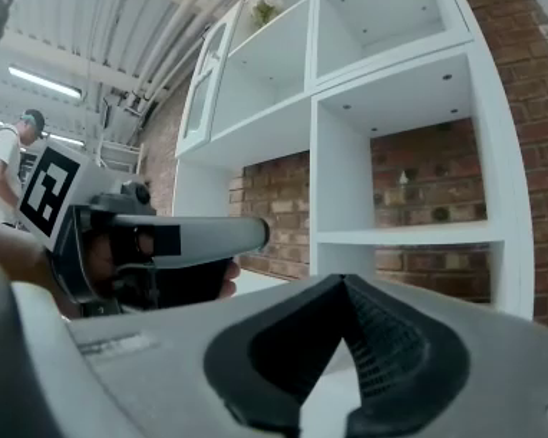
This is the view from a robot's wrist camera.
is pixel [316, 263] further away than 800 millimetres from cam No
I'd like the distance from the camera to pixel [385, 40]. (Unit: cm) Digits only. 47.6
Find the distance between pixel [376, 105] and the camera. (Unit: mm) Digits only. 348
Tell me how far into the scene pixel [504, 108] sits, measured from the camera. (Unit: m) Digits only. 0.137
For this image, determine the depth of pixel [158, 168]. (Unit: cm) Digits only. 288.8
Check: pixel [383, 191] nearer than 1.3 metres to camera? Yes
